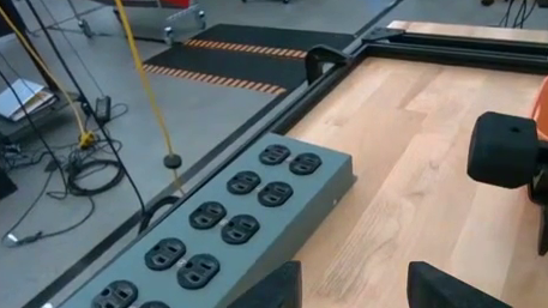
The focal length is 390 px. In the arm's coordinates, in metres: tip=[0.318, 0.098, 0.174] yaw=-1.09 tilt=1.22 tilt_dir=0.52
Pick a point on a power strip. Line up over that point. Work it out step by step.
Power strip: at (209, 236)
Where the gripper would land: below the picture
Error right in the picture ≈ -0.125 m
Error up in the picture ≈ 0.168 m
Picture right, in the arm's axes = (cos(yaw), sin(yaw)) = (cos(-1.09), sin(-1.09)) = (0.462, -0.887)
Picture up, in the arm's axes = (-sin(yaw), cos(yaw)) = (0.887, 0.462)
Move = error right × picture right + error up × picture up = -0.125 × (0.462, -0.887) + 0.168 × (0.887, 0.462) = (0.091, 0.188) m
Goal = tip + move = (0.318, 0.098) + (0.091, 0.188) = (0.409, 0.286) m
Distance to move = √(0.091² + 0.188²) = 0.209 m
Already lined up (within 0.02 m)? 0.209 ≥ 0.02, so no
